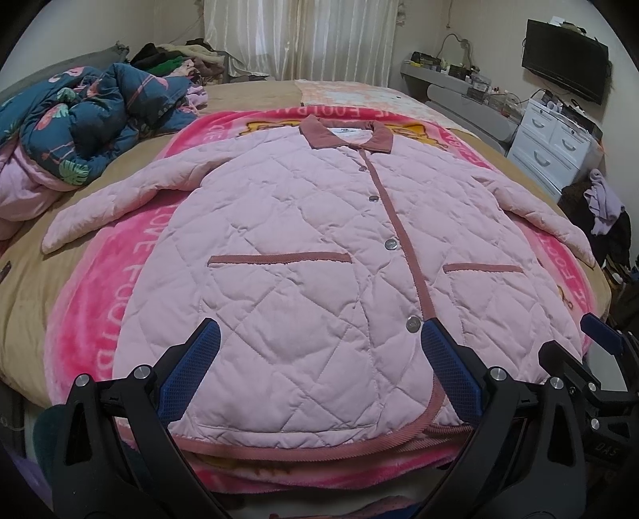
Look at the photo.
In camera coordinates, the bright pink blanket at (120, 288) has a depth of 23.1 cm.
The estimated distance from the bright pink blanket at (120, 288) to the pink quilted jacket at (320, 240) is 25.7 cm.
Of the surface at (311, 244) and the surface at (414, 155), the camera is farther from the surface at (414, 155).
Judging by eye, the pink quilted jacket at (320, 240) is 26.4 cm from the camera.
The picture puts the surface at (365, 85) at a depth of 146.0 cm.
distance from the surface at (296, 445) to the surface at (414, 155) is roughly 54.1 cm
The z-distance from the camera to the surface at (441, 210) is 33.4 cm.
